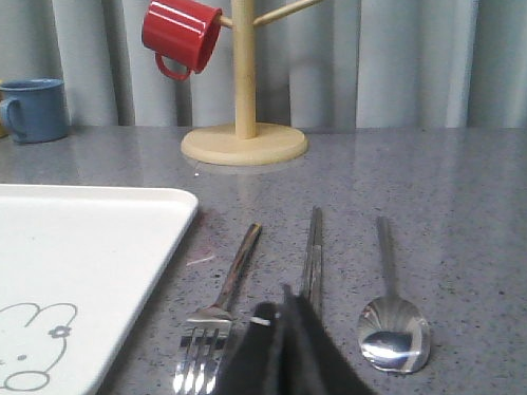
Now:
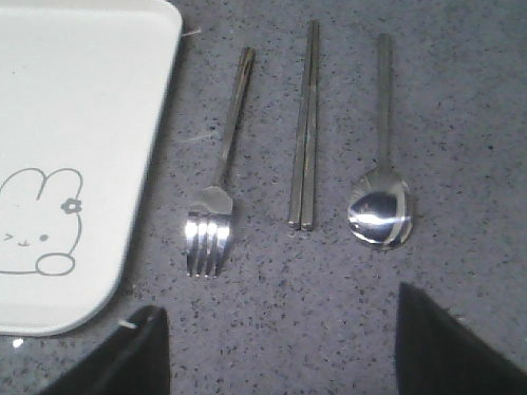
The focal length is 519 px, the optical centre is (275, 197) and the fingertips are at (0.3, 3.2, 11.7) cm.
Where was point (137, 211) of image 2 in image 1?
[127, 334]
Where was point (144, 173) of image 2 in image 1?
[141, 303]
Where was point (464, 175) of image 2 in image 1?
[479, 313]
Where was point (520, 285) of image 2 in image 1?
out of view
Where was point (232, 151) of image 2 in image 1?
[235, 290]
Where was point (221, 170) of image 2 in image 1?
[223, 299]
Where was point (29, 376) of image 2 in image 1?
out of view
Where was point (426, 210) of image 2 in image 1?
[443, 341]
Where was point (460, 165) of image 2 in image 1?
[473, 305]
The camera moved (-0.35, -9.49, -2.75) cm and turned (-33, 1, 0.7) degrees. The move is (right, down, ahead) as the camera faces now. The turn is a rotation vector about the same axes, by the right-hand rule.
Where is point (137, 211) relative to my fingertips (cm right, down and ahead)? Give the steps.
Match in image 1: (127, 334)
Lens distortion: small
Corrected for the turn = (127, 334) rotated by (33, -1, -0.7) degrees = (114, 28)
Shift in y = 28 - 211 = -183 px
Pixels from centre = 28 - 197 = -169 px
Depth = (focal length * move down - pixels from centre * move ahead) / shift = (519 * (-9.49) - (-169) * (-2.75)) / (-183) = (-4925.31 - 464.75) / (-183) = -5390.06 / (-183) = 29.5 cm
Right of the camera = (x - centre x) * depth / focal length = (137 - 275) * 29.5 / 519 = -7.8 cm
Down from the camera = (y - centre y) * depth / focal length = (211 - 197) * 29.5 / 519 = 0.8 cm
Offset = (right, down, depth) - fingertips = (-7.8, 0.8, 29.5) - (0.3, 3.2, 11.7) = (-8.1, -2.4, 17.8) cm
Between the fingers? no
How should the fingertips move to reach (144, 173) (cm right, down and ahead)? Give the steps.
Match in image 1: (141, 303)
Lens distortion: small
Corrected for the turn = (141, 303) rotated by (33, -1, -0.7) degrees = (123, -5)
Shift in y = -5 - 173 = -178 px
Pixels from centre = -5 - 197 = -202 px
Depth = (focal length * move down - pixels from centre * move ahead) / shift = (519 * (-9.49) - (-202) * (-2.75)) / (-178) = (-4925.31 - 555.5) / (-178) = -5480.81 / (-178) = 30.8 cm
Right of the camera = (x - centre x) * depth / focal length = (144 - 275) * 30.8 / 519 = -7.8 cm
Down from the camera = (y - centre y) * depth / focal length = (173 - 197) * 30.8 / 519 = -1.4 cm
Offset = (right, down, depth) - fingertips = (-7.8, -1.4, 30.8) - (0.3, 3.2, 11.7) = (-8.1, -4.6, 19.1) cm
Between the fingers? no
